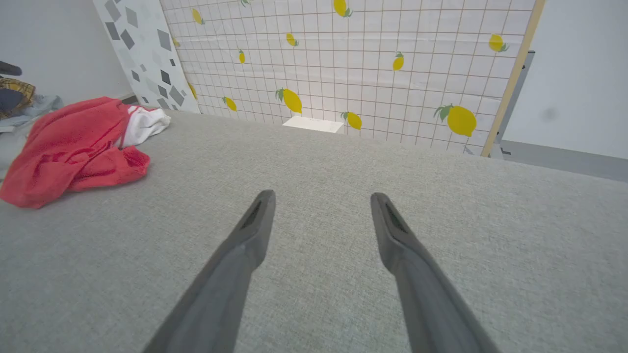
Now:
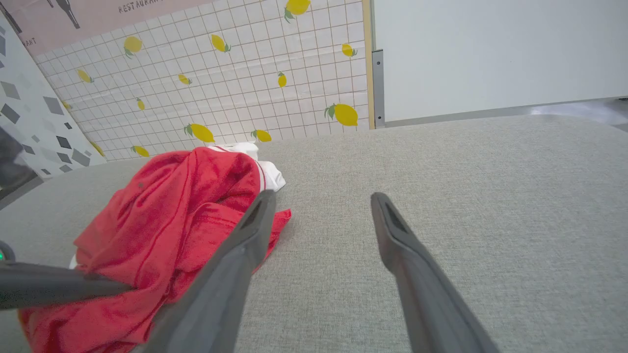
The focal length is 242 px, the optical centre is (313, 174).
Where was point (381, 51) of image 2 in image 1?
[533, 53]
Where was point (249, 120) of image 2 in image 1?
[345, 100]
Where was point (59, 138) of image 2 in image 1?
[162, 72]
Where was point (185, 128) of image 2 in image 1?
[277, 92]
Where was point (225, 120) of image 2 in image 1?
[319, 93]
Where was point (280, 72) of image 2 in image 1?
[400, 53]
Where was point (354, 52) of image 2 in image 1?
[504, 47]
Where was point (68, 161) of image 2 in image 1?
[166, 95]
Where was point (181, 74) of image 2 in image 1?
[290, 33]
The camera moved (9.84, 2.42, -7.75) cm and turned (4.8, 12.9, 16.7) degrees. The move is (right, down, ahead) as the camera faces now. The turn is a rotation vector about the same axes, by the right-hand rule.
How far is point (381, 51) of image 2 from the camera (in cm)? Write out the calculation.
In image 1: (533, 53)
Lens distortion: too large to triangulate
Estimated depth ~ 90.5 cm
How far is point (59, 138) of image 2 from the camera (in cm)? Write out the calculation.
In image 1: (162, 72)
Lens distortion: too large to triangulate
Estimated depth ~ 108.1 cm
